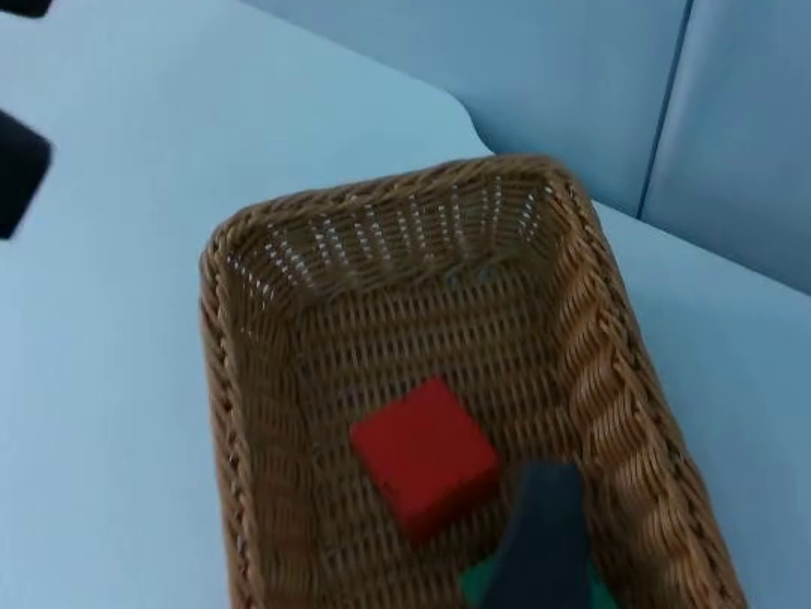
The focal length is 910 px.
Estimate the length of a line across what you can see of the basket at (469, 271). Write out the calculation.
True size ≈ 19.6 cm
Opposite edges: (213, 425), (655, 377)
Size in pixels = sqrt((655 - 213)^2 + (425 - 377)^2) = 445 px
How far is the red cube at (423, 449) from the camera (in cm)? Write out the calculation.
True size ≈ 6.1 cm
Opposite edges: (395, 402), (463, 515)
Size in pixels = sqrt((463 - 395)^2 + (515 - 402)^2) = 132 px
Depth = focal length * true size / size in pixels = 910 * 6.1 / 132 = 42.1 cm
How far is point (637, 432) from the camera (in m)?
0.406
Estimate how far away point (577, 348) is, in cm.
45.3
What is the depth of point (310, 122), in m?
0.570
